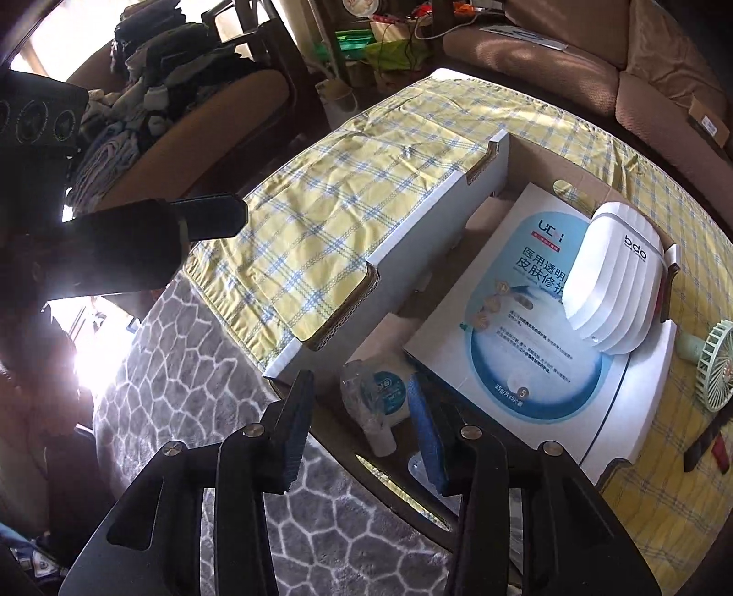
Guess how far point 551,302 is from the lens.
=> 15.2 cm from the camera.
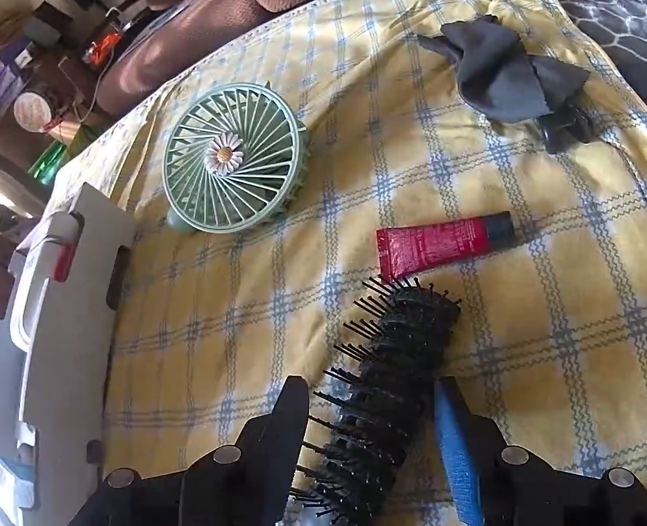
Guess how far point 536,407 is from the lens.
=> 10.1 cm from the camera.
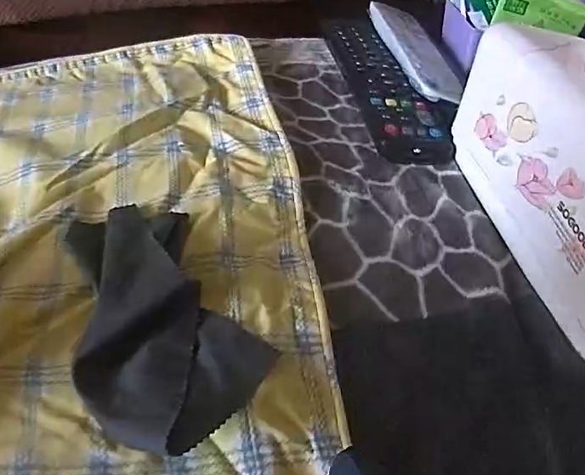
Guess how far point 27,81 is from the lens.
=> 35.2 cm from the camera.
